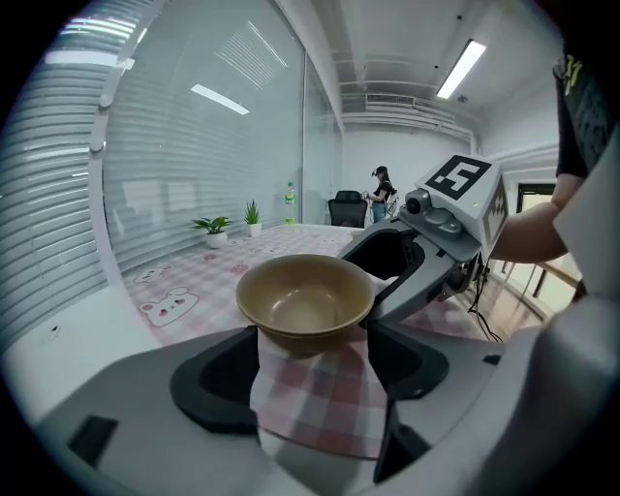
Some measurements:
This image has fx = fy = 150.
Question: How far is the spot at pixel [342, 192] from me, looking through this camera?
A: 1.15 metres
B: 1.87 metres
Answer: B

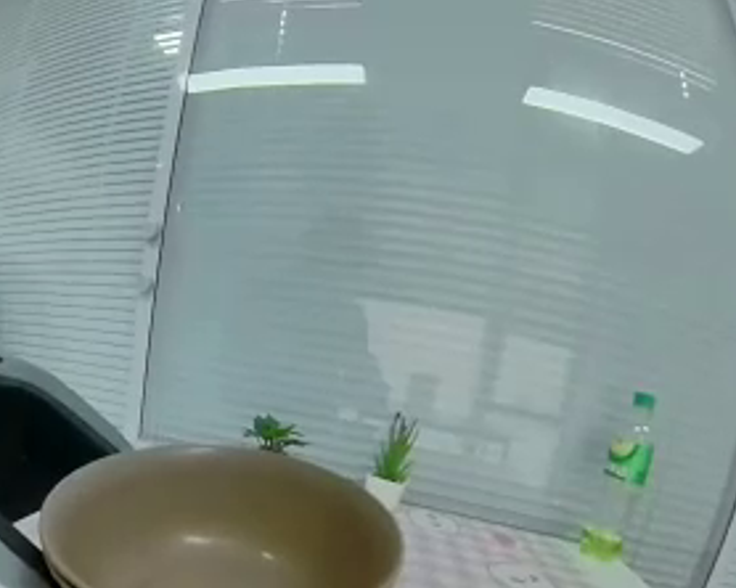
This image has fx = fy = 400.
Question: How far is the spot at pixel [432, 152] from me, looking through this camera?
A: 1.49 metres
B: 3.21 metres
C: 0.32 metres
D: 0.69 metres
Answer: D

